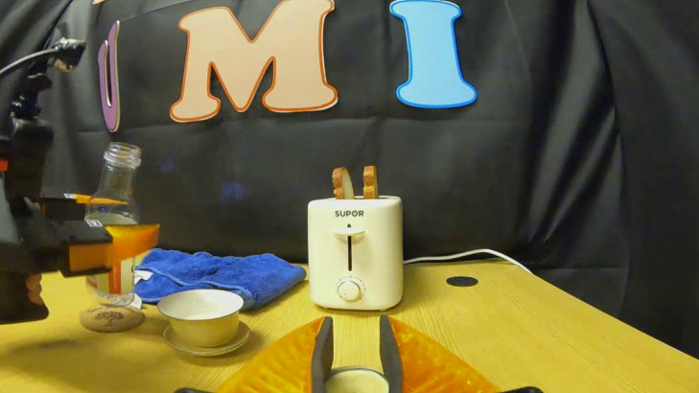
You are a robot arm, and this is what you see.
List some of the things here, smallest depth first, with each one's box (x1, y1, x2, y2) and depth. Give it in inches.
- white bowl: [157, 289, 244, 348], 9.7 in
- white toaster: [308, 196, 403, 311], 14.8 in
- blue towel: [134, 248, 307, 312], 16.1 in
- bread slice: [332, 167, 355, 199], 18.7 in

